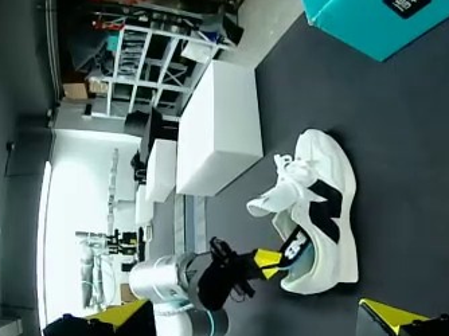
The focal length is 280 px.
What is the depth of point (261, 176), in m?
0.741
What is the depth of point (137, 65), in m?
3.369
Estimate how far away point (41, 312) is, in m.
3.413
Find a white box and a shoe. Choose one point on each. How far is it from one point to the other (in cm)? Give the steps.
White box: at (219, 145), depth ≈ 67.7 cm
Shoe: at (309, 199), depth ≈ 43.4 cm
Gap across the image ≈ 21.8 cm
Depth gap = 67.7 - 43.4 = 24.3 cm
Straight-line distance = √(gap across the image² + depth gap²) = √(21.8² + 24.3²) = 32.6 cm
